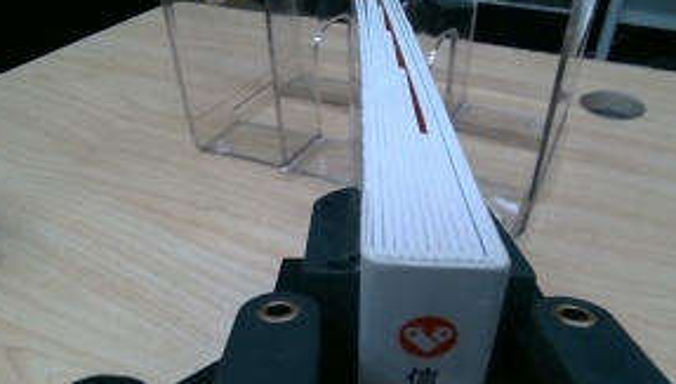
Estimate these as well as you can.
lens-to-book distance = 8 centimetres
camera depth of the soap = not visible
